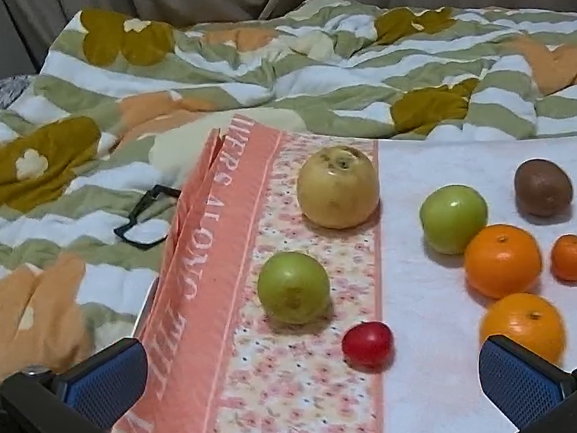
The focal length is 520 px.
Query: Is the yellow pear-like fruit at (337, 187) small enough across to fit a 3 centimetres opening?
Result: No.
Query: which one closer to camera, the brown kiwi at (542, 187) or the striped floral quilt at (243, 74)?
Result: Should be the brown kiwi.
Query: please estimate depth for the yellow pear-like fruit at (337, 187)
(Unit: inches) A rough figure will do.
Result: Looks like 17 inches.
